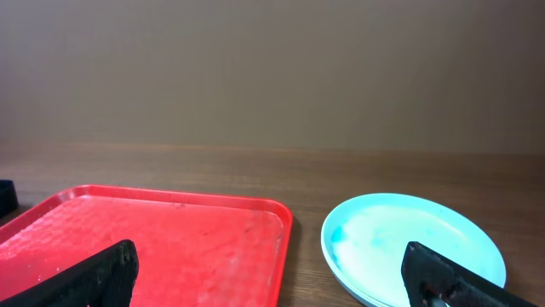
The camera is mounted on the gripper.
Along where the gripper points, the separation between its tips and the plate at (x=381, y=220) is 23.4 centimeters.
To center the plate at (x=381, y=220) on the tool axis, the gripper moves 15.0 centimeters right and 17.0 centimeters down.
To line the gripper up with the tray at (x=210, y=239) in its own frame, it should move 8.1 centimeters left and 18.9 centimeters down.
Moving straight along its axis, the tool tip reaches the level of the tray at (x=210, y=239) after 21.7 centimeters.
